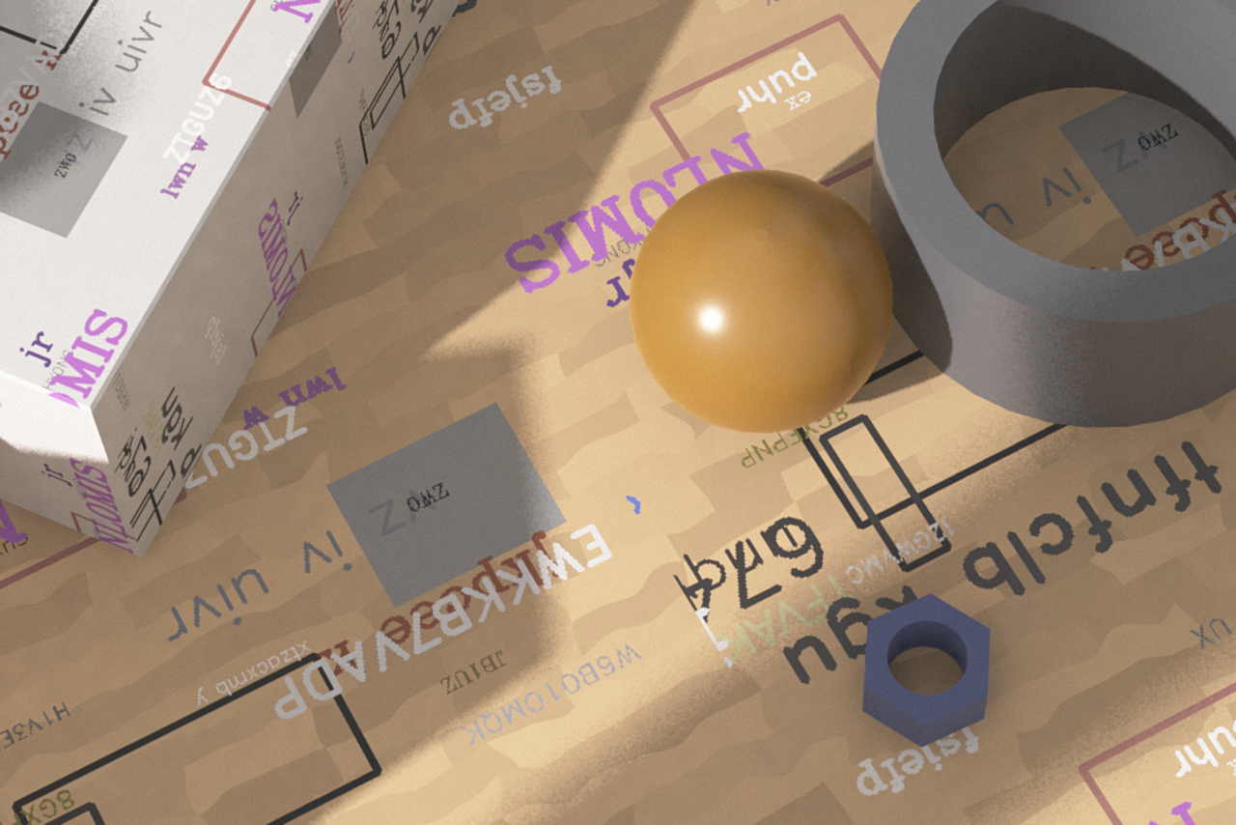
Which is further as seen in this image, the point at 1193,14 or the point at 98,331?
the point at 1193,14

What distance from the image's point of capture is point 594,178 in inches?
32.52

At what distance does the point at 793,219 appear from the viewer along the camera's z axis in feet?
2.48

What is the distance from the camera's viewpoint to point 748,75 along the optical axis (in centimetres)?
83.7

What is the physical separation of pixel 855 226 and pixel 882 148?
2.0 cm

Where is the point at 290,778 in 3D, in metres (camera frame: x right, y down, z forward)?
(-0.069, 0.077, 0.761)

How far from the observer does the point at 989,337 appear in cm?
77.2

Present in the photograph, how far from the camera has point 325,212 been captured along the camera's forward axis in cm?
81.4

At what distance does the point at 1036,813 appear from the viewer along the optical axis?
2.467 ft

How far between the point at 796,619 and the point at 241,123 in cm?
15.8

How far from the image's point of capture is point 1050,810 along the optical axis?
75.2 centimetres

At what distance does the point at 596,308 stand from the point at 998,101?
0.346 feet

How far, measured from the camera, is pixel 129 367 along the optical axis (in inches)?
28.92

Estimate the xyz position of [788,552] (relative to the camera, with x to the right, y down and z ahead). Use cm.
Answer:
(3.7, 3.0, 78.1)

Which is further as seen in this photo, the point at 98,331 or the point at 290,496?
the point at 290,496

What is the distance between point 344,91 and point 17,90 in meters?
0.07
